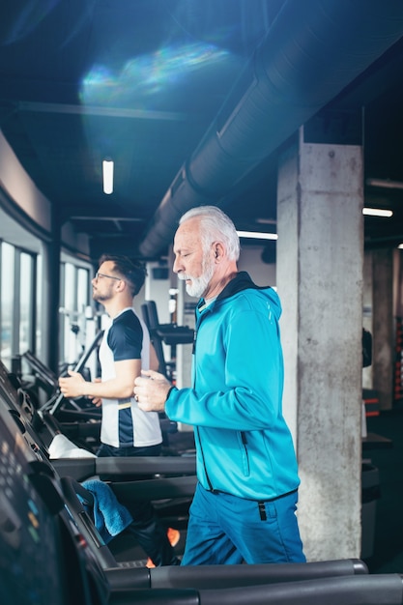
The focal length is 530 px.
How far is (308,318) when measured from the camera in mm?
3303

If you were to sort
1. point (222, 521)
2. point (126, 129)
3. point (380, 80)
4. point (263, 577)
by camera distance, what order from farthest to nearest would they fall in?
point (126, 129) > point (380, 80) > point (222, 521) > point (263, 577)

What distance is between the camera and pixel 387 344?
10914mm

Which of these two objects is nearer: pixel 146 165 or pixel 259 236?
pixel 146 165

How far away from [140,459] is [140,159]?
16.5ft

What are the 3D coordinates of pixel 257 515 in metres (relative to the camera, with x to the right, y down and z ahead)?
(0.17, 0.65, 1.61)

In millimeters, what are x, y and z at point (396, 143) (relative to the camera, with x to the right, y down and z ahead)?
(1985, -1616, 5352)

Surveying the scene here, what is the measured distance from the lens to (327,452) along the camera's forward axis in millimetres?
3281

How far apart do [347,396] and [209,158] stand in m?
1.84

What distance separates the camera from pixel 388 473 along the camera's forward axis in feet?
18.8

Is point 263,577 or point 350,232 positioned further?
point 350,232

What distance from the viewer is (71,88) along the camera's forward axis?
3826 millimetres

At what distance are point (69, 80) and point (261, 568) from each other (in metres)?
3.49

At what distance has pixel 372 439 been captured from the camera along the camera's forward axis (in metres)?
4.05

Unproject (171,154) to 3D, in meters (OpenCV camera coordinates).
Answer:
(-0.36, -1.77, 6.29)

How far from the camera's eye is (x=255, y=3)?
276cm

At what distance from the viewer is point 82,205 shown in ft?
31.7

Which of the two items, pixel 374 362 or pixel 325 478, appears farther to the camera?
pixel 374 362

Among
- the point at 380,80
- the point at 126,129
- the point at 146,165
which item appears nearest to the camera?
the point at 380,80

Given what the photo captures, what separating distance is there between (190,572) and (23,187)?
645 centimetres

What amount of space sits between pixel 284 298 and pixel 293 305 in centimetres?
17

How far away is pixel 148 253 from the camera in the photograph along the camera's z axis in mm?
11148

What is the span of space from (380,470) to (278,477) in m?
4.76
